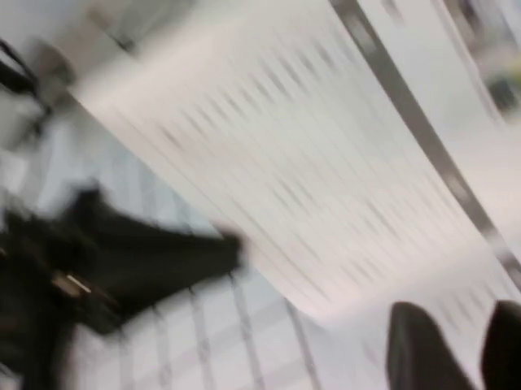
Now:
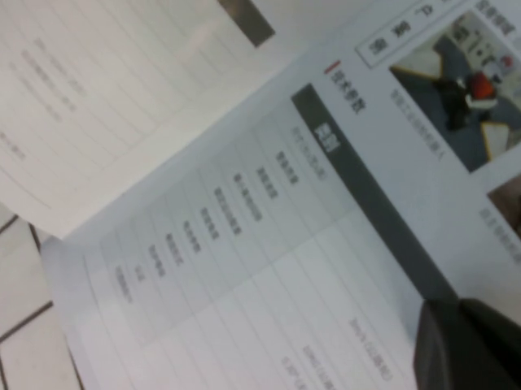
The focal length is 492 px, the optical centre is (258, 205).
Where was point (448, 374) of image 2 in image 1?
on the gripper
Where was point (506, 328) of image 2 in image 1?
on the gripper
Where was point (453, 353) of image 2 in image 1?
on the gripper
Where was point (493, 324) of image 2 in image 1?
on the gripper
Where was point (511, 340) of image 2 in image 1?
on the gripper
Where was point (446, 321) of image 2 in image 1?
on the gripper
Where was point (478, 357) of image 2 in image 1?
on the gripper
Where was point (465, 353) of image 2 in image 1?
on the gripper
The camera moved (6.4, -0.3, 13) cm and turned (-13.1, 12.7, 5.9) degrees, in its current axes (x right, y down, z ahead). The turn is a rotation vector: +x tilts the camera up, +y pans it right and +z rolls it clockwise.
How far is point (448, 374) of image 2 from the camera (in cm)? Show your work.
Match in image 1: it moves with the camera, so can't triangulate
Estimated depth ≈ 8.7 cm
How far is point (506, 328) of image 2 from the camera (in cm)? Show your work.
Match in image 1: it moves with the camera, so can't triangulate
Estimated depth ≈ 10.0 cm
